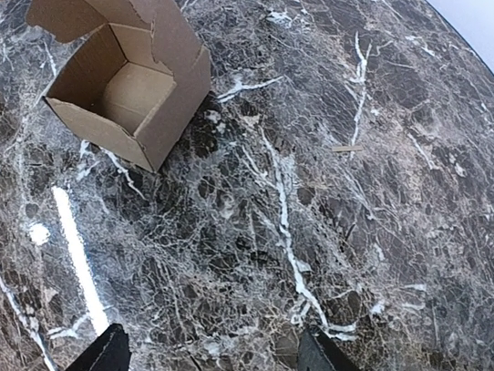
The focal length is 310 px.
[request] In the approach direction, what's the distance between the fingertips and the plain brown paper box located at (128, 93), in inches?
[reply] 9.9 in.
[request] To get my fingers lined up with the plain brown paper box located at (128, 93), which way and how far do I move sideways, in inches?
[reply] Left 3.5 in.
